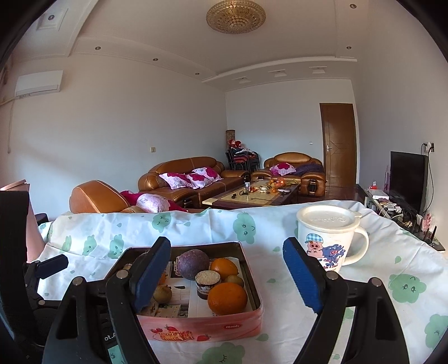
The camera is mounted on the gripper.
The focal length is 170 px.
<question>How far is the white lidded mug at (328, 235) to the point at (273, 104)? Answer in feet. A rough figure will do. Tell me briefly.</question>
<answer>Close to 15 feet.</answer>
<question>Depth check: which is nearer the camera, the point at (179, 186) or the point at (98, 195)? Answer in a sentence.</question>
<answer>The point at (98, 195) is closer.</answer>
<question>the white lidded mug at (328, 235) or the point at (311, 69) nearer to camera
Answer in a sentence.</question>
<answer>Pretty sure it's the white lidded mug at (328, 235).</answer>
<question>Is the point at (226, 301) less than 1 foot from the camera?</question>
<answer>Yes.</answer>
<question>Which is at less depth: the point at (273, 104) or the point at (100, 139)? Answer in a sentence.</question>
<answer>The point at (100, 139) is closer.</answer>
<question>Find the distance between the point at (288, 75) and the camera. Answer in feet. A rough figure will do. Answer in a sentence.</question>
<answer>It's about 11 feet away.</answer>
